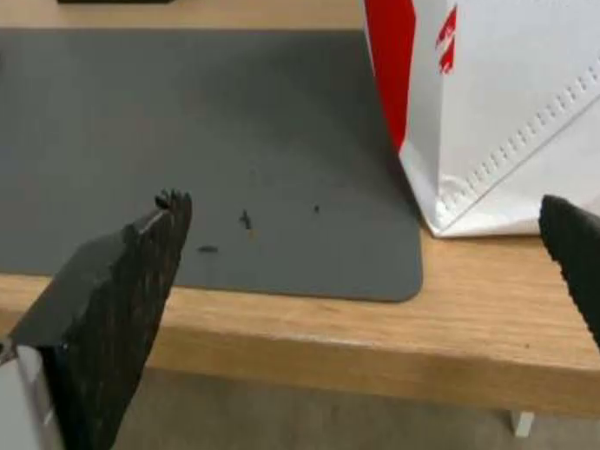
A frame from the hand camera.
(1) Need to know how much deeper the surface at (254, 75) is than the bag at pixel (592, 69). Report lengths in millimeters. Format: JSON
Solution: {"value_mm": 257}
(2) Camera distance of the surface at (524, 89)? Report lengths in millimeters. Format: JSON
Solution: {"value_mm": 208}
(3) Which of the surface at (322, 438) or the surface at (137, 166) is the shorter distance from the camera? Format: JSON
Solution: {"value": "surface at (137, 166)"}
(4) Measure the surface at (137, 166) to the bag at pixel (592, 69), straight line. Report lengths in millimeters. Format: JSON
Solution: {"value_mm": 302}
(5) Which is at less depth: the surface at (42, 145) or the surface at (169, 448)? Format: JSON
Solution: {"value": "surface at (42, 145)"}
